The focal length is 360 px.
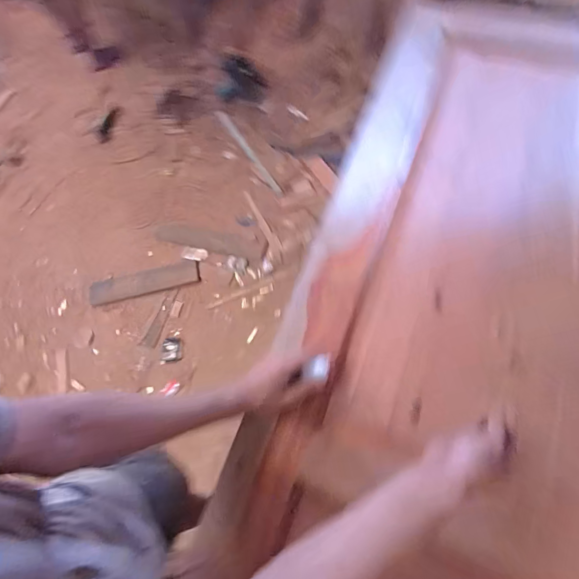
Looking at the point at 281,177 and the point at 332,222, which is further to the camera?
the point at 281,177

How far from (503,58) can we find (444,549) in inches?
37.15

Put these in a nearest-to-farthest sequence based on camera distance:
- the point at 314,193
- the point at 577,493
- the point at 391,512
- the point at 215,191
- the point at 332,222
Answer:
the point at 391,512 → the point at 577,493 → the point at 332,222 → the point at 314,193 → the point at 215,191

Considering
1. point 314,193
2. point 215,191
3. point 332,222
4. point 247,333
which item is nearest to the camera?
point 332,222

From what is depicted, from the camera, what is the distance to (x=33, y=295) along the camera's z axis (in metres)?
1.83

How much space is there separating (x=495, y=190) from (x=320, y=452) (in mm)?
540

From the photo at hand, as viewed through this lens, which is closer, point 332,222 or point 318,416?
point 318,416

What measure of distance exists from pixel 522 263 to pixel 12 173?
9.015 feet

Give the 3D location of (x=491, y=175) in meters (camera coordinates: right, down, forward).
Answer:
(0.363, -0.205, 0.645)

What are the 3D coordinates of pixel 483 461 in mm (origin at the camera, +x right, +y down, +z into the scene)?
(208, 184, 385)

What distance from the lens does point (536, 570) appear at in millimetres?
435

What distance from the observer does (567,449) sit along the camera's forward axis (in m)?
0.47

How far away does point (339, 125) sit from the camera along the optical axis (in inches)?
70.50

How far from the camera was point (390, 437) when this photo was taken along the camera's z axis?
50.7cm

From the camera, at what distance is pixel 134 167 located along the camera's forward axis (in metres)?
2.11

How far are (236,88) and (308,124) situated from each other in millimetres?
577

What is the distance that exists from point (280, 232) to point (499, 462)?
1469 mm

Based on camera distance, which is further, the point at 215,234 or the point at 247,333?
the point at 215,234

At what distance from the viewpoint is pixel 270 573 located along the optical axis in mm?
326

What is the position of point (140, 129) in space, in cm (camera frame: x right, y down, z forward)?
(-88.3, -95.1, 213.5)

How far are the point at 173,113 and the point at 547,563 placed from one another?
2.38 m

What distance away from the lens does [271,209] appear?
1.83 meters

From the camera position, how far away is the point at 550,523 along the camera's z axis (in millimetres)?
445
